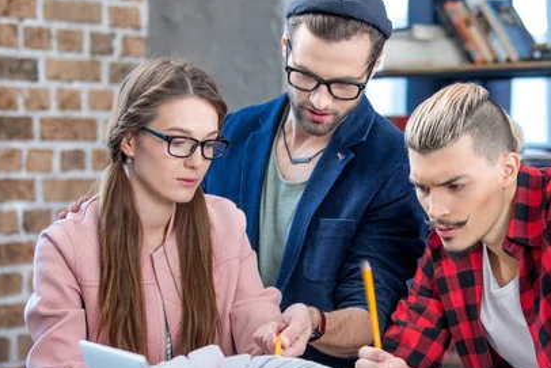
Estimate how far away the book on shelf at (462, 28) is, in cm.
390.4
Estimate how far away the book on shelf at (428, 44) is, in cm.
394.3
